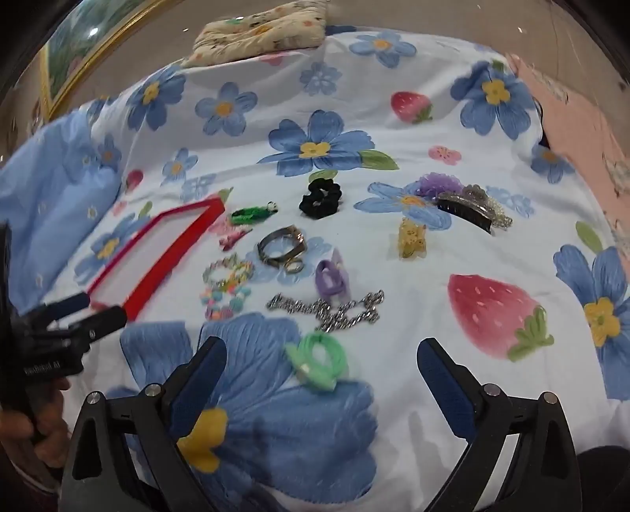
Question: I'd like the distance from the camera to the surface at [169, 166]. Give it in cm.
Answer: 60.7

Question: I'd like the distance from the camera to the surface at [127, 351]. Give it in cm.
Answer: 18.3

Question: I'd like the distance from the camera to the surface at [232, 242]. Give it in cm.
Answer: 36.0

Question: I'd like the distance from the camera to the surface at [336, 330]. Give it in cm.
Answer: 22.0

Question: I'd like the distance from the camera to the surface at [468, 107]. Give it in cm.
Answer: 45.0

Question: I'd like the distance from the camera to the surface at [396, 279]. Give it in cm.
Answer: 26.4

